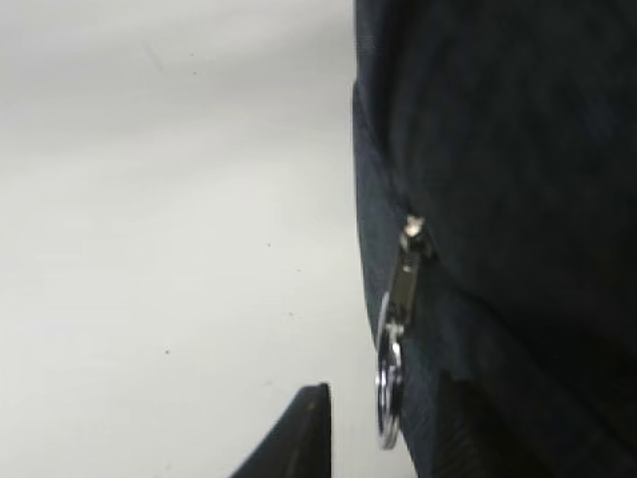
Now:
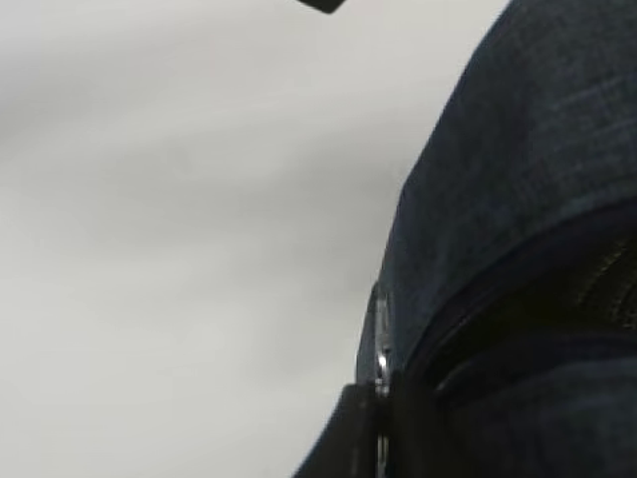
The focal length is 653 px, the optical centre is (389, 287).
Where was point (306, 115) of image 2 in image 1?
[294, 10]
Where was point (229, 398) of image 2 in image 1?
[212, 311]
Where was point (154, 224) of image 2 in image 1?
[121, 135]
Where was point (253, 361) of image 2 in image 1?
[240, 268]
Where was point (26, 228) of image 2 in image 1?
out of view
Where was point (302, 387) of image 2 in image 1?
[301, 292]
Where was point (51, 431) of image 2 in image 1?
out of view
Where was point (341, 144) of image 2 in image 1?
[335, 35]
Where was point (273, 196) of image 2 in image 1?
[258, 94]
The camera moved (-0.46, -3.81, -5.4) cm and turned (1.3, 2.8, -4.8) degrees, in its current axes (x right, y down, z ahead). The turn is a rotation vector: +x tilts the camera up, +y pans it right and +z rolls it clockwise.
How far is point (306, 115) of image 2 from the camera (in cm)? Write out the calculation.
Match in image 1: (294, 10)
Lens distortion: small
Corrected for the turn = (294, 10) rotated by (-1.3, -2.8, 4.8) degrees = (285, 17)
Disparity in y = 17 - 115 = -98 px
Pixels from centre = 17 - 287 = -270 px
Depth = (focal length * move down - pixels from centre * move ahead) / disparity = (653 * (-3.81) - (-270) * (-5.4)) / (-98) = (-2487.93 - 1458) / (-98) = -3945.93 / (-98) = 40.3 cm
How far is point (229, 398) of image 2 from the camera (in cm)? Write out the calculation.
Match in image 1: (212, 311)
Lens distortion: small
Corrected for the turn = (212, 311) rotated by (-1.3, -2.8, 4.8) degrees = (175, 310)
Disparity in y = 310 - 398 = -88 px
Pixels from centre = 310 - 287 = 23 px
Depth = (focal length * move down - pixels from centre * move ahead) / disparity = (653 * (-3.81) - 23 * (-5.4)) / (-88) = (-2487.93 - (-124.2)) / (-88) = -2363.73 / (-88) = 26.9 cm
